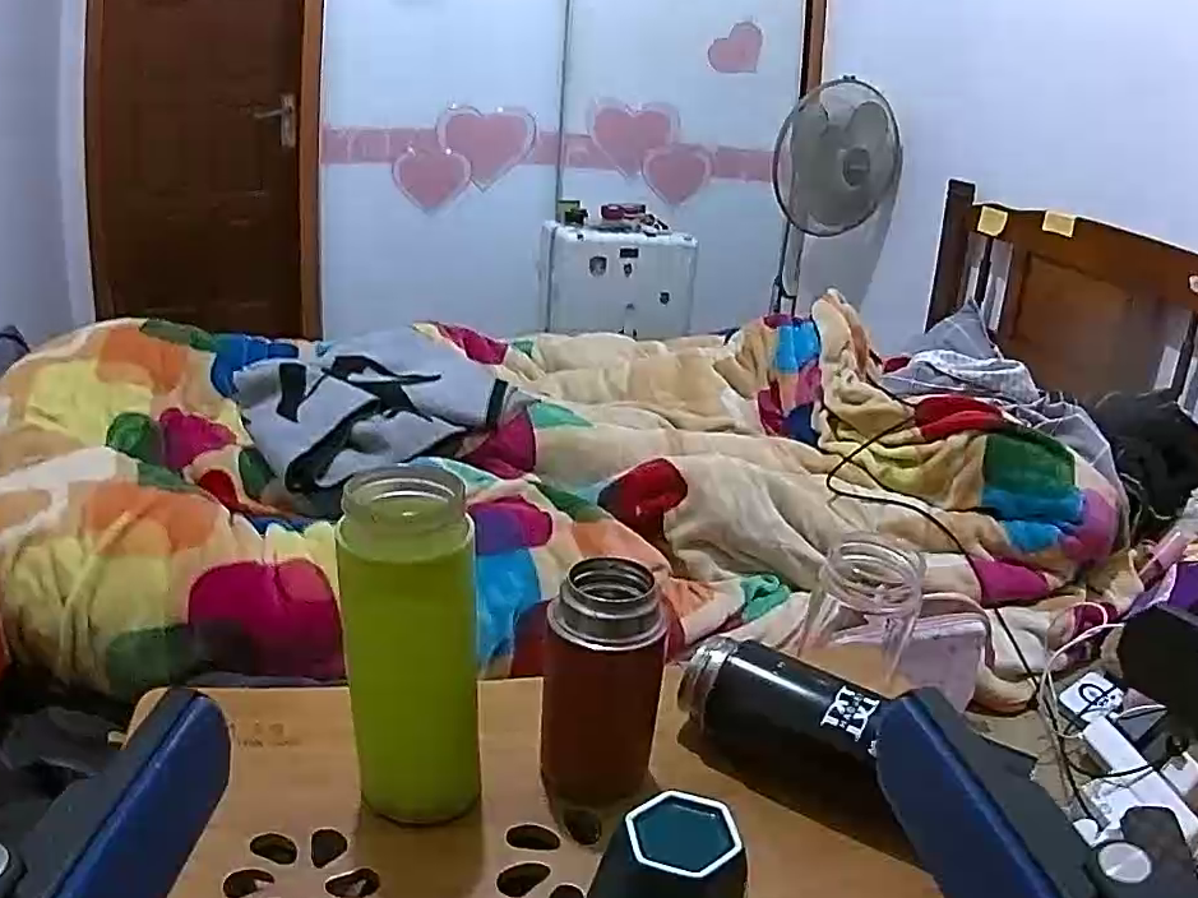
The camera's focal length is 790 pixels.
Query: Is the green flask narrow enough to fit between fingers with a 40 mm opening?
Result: no
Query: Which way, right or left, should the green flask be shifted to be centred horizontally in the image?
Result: right
